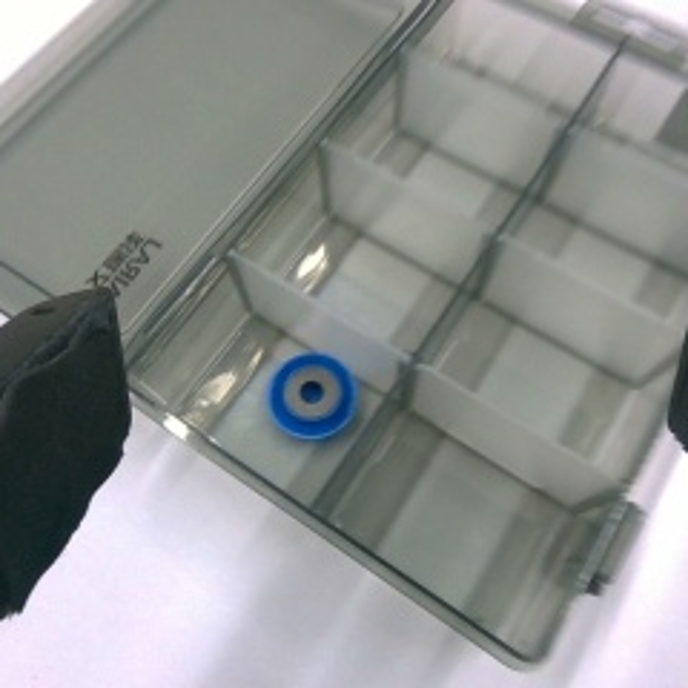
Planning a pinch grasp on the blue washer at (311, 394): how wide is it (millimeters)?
28 mm.
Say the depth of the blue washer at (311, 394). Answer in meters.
0.206 m.
